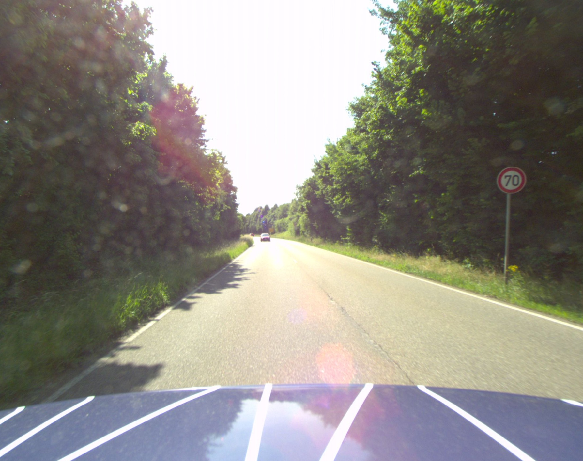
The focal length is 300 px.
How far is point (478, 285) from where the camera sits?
7.86 m

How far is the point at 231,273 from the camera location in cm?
1215

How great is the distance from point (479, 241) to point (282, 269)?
7301 millimetres

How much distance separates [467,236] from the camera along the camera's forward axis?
10.6m

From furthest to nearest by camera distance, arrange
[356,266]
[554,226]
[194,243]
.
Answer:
[194,243] > [356,266] > [554,226]

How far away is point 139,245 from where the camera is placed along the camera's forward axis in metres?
16.0

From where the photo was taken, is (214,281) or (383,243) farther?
(383,243)

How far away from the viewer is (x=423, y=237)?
578 inches

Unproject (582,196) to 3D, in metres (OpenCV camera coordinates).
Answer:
(6.75, -0.79, 7.52)

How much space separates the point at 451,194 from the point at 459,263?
2710 millimetres

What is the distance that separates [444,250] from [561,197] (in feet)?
19.0

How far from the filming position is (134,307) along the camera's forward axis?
17.4 ft

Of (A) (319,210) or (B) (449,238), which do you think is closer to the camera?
(B) (449,238)

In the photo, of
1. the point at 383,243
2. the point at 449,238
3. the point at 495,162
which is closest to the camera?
the point at 495,162

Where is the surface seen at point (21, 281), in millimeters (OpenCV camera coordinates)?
(-6614, 1251, 6722)

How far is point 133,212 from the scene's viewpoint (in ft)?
42.0

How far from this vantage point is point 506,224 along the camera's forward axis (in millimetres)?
9524

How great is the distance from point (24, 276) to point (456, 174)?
1234 cm

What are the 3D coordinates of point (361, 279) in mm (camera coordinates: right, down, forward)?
(2348, 1675, 10338)

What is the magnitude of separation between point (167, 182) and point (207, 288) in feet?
24.0

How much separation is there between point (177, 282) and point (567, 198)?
10295 mm

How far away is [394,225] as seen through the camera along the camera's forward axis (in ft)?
53.3
